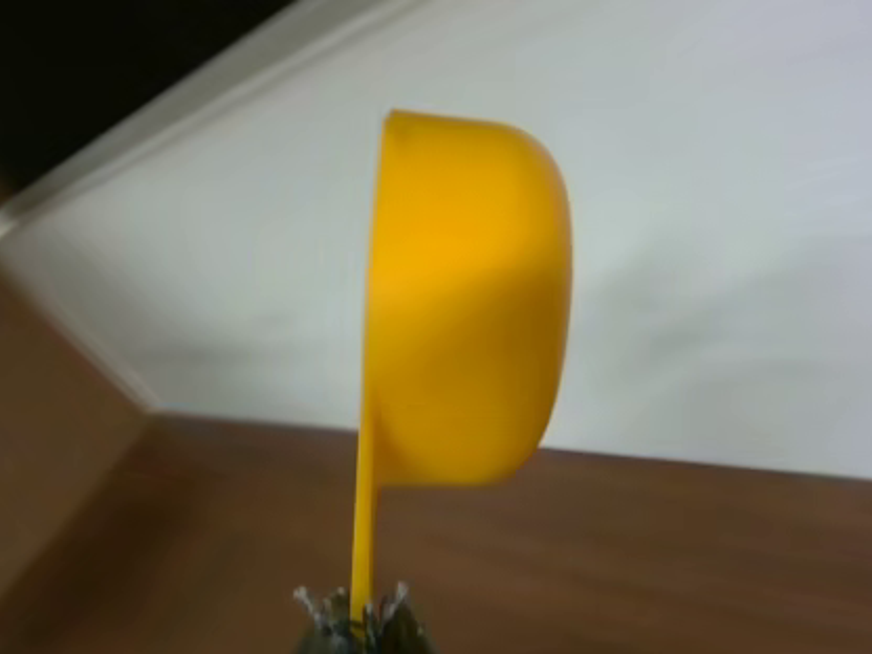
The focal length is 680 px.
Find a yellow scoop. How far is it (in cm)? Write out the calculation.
Position in the image: (472, 237)
Opposite edges: (363, 364), (557, 376)
Apparent span = sqrt((557 - 363)^2 + (376 - 364)^2) = 194 px
Actual span ≈ 3.4 cm
Distance = focal length * actual span / apparent span = 680 * 3.4 / 194 = 11.9 cm
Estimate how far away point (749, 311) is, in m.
0.38
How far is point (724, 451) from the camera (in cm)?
47.8
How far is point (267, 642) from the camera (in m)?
0.60
